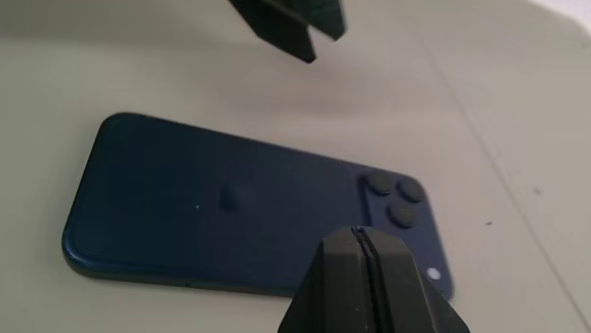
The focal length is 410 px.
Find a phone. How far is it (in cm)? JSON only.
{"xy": [143, 218], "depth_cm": 14.7}
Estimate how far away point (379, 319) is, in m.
0.064
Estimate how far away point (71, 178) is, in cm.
15.1
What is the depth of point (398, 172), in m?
0.219
